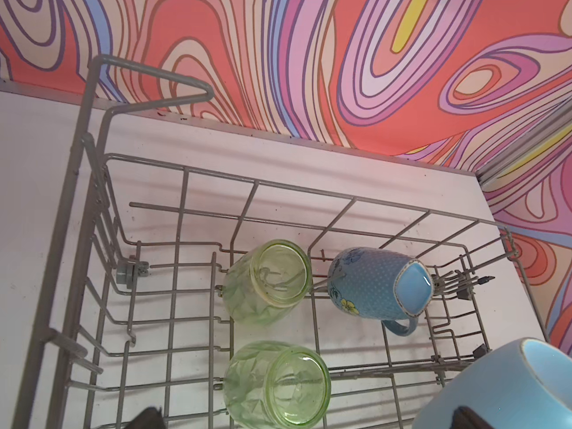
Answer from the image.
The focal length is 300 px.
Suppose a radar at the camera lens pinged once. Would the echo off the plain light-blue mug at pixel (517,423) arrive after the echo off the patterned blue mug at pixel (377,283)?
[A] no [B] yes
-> A
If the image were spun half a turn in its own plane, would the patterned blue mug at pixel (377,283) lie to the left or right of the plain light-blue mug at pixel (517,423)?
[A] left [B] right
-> B
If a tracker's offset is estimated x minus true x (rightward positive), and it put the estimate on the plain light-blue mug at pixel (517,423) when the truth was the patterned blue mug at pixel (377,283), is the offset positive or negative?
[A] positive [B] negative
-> A
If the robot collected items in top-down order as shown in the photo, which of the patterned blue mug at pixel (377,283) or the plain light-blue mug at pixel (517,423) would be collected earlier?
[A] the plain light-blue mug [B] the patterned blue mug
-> B
